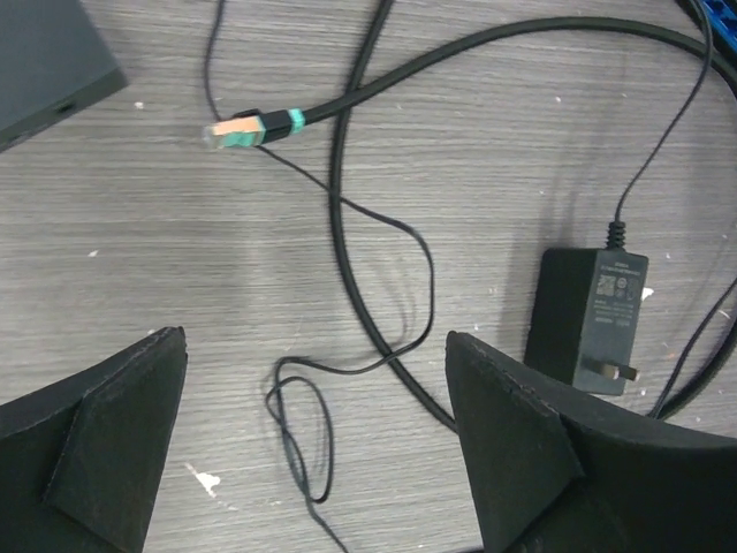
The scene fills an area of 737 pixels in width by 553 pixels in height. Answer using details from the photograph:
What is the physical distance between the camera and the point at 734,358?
0.348m

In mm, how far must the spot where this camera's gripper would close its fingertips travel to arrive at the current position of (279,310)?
107

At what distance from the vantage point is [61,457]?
0.074m

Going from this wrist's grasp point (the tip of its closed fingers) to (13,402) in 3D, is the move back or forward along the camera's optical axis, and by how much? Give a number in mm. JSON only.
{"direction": "back", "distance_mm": 65}

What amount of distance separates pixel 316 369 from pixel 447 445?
0.091 metres

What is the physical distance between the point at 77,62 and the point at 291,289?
0.137 m

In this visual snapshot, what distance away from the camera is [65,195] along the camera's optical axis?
215 mm

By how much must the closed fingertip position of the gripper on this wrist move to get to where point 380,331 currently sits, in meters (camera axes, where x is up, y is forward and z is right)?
(-0.011, 0.121, 0.022)

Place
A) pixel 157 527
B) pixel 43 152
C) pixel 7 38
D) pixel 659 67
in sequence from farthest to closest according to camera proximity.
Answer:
pixel 659 67, pixel 157 527, pixel 43 152, pixel 7 38

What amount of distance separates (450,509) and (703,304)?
207mm

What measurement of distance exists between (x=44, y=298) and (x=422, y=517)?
0.232m

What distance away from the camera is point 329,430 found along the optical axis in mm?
264

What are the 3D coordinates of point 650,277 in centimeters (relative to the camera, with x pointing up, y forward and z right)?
(0.0, 32.1, 17.2)

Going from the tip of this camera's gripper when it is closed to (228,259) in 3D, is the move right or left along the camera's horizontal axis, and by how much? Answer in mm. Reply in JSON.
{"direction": "left", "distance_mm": 53}

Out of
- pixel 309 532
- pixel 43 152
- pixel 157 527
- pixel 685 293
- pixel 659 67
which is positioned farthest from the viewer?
pixel 685 293

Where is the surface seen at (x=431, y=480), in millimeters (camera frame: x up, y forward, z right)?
(-117, 287, 35)

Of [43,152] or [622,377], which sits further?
[622,377]

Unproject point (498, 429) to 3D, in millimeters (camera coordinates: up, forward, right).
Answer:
(-32, 107, 27)

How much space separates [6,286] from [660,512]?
0.821ft

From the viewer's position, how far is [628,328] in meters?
0.264

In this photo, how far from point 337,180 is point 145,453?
0.558 ft

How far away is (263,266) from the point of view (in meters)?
0.247

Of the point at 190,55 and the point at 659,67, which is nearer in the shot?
the point at 190,55

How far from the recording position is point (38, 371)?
218 mm

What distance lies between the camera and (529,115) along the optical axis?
0.286 meters

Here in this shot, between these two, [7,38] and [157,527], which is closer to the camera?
[7,38]

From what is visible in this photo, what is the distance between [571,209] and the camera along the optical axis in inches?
11.79
